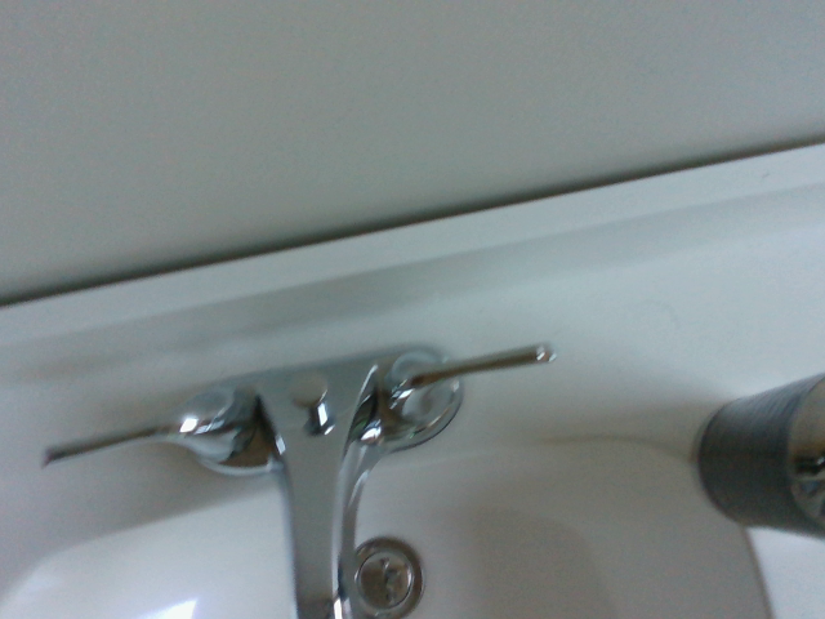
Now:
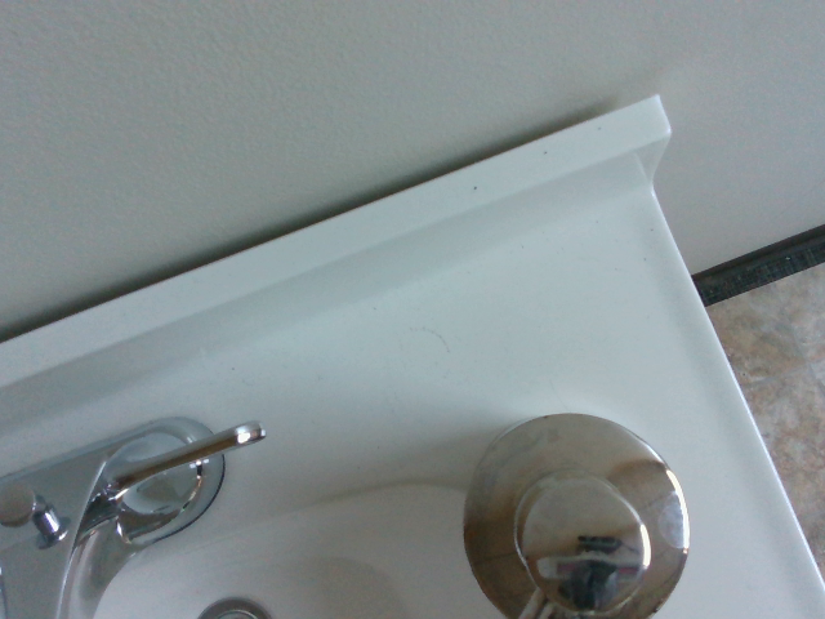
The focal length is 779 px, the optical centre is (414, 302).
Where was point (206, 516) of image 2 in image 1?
[441, 436]
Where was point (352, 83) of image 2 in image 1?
[735, 60]
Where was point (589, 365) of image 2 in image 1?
[809, 359]
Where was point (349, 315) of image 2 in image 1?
[591, 281]
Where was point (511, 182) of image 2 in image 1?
[791, 178]
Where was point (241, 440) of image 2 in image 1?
[539, 357]
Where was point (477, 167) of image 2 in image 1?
[763, 160]
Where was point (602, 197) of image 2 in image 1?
out of view
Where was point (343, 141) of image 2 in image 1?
[683, 113]
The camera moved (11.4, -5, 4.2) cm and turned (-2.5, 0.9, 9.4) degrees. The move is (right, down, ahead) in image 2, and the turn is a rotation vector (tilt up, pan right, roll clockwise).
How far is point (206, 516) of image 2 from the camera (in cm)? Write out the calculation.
Same point in image 1: (441, 436)
Lens distortion: small
Corrected for the turn = (441, 436) rotated by (2.5, -0.9, -9.4) degrees = (447, 396)
Shift in x = 447 - 206 = 241 px
Pixels from centre = 447 - 414 = 33 px
Depth = (focal length · move right - pixels from centre · move ahead) / shift = (779 · 11.4 - 33 · 4.2) / 241 = (8880.6 - 138.6) / 241 = 8742 / 241 = 36.3 cm
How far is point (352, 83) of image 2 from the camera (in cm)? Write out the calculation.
Same point in image 1: (735, 60)
Lens distortion: small
Corrected for the turn = (735, 60) rotated by (2.5, -0.9, -9.4) degrees = (679, -25)
Shift in x = 679 - 352 = 327 px
Pixels from centre = 679 - 414 = 265 px
Depth = (focal length · move right - pixels from centre · move ahead) / shift = (779 · 11.4 - 265 · 4.2) / 327 = (8880.6 - 1113) / 327 = 7767.6 / 327 = 23.8 cm
